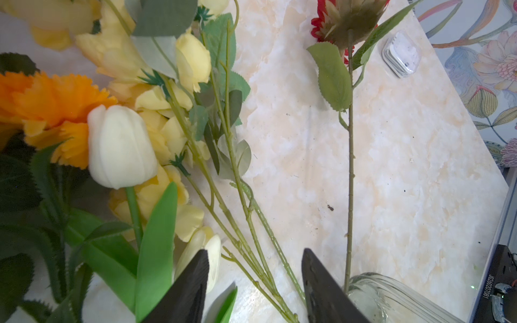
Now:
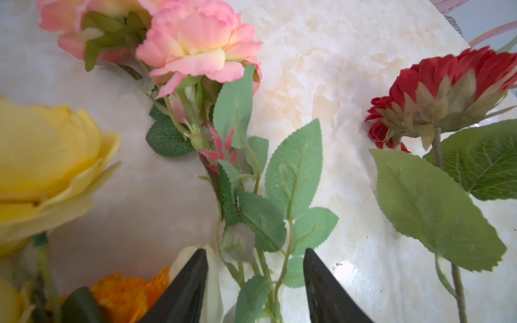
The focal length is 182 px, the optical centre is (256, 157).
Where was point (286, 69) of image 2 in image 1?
out of view
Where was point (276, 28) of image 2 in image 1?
out of view
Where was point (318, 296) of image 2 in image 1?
on the gripper
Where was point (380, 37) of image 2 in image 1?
out of view
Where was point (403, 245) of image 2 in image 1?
[334, 119]
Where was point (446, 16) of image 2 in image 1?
out of view
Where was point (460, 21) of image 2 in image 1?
out of view
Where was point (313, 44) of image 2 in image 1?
out of view
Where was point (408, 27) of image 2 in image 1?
out of view
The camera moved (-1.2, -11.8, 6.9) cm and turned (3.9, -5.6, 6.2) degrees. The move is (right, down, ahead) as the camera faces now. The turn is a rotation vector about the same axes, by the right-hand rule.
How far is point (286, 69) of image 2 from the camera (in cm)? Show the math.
Same point in image 1: out of view, so can't triangulate
Depth by eye ≈ 17.6 cm
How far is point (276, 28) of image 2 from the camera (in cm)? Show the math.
Same point in image 1: out of view, so can't triangulate
Depth by eye ≈ 18.6 cm
